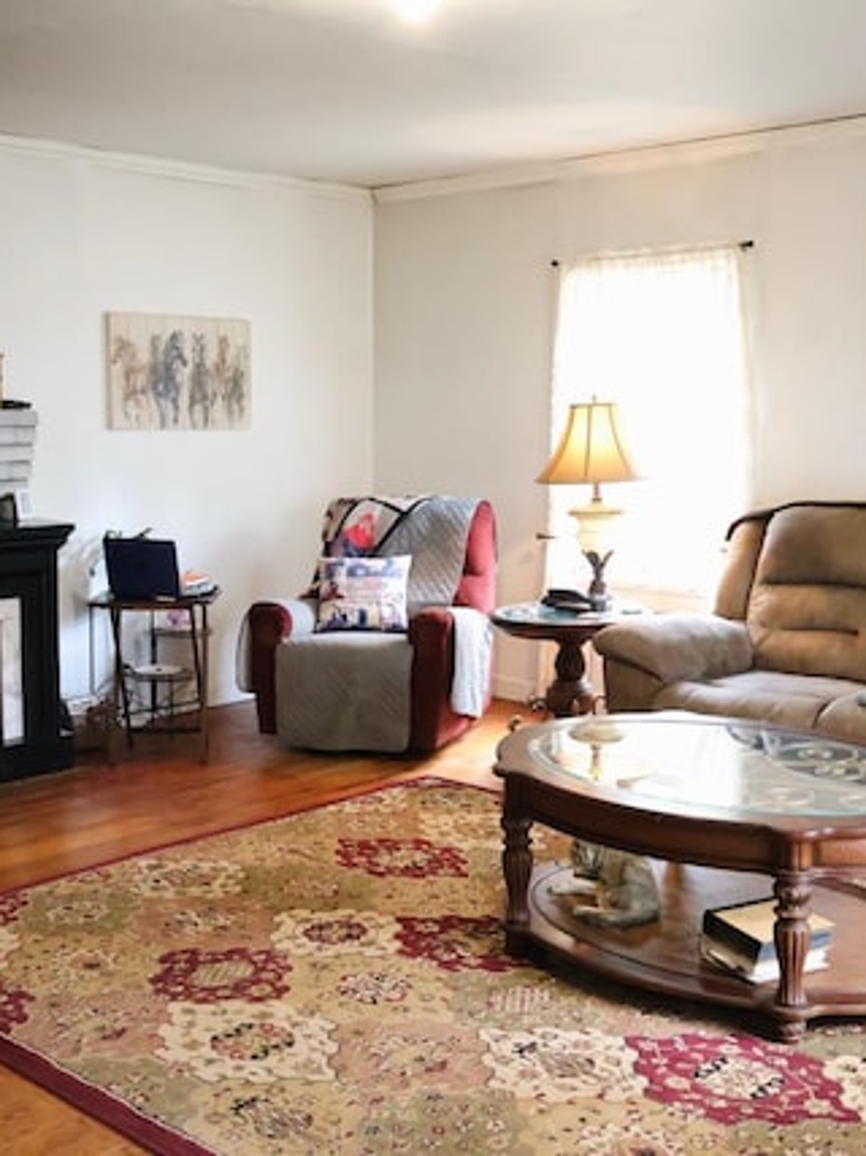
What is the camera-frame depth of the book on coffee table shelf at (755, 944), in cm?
318.4
